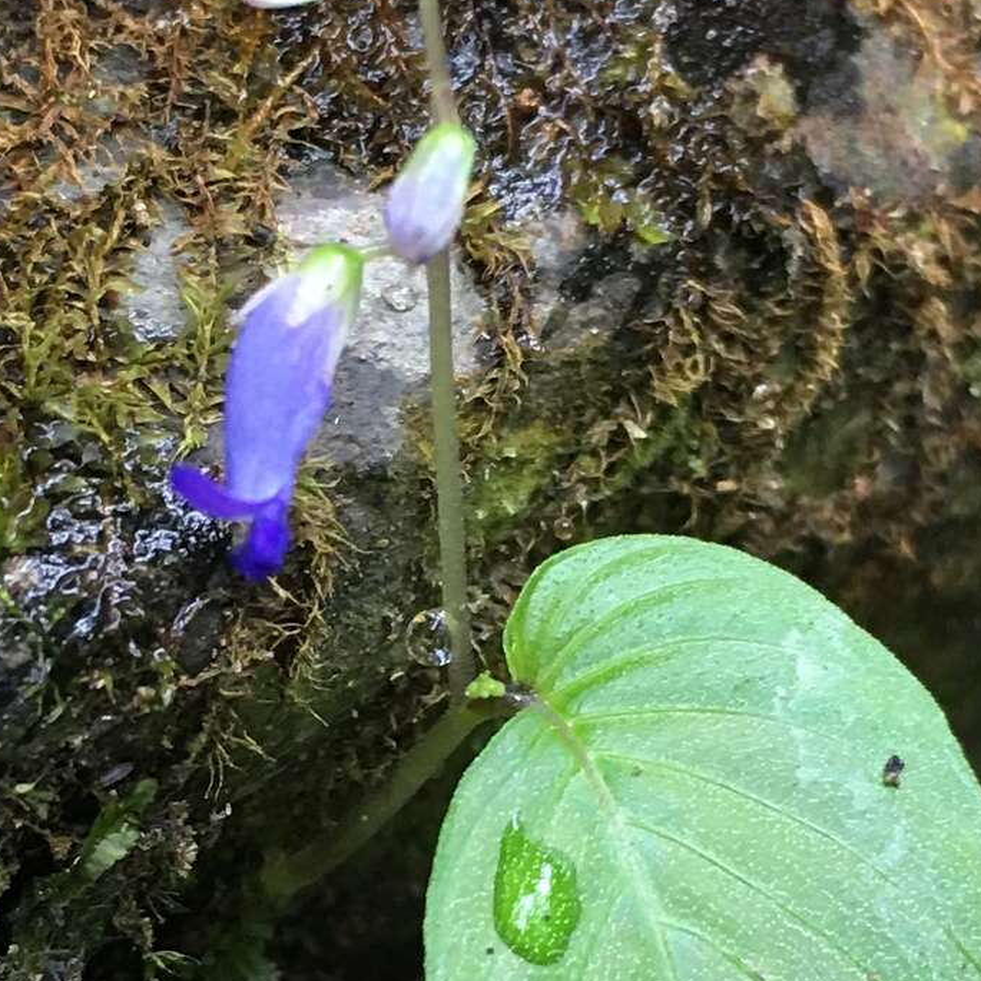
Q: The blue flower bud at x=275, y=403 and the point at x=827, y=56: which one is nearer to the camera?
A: blue flower bud at x=275, y=403
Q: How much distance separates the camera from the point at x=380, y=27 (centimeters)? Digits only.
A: 13.2
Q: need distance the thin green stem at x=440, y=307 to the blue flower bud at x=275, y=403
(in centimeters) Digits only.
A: 0.8
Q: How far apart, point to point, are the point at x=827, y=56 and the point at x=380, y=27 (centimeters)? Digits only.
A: 2.1
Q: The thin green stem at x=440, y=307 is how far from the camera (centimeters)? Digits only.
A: 11.9
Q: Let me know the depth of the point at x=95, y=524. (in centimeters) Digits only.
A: 12.3
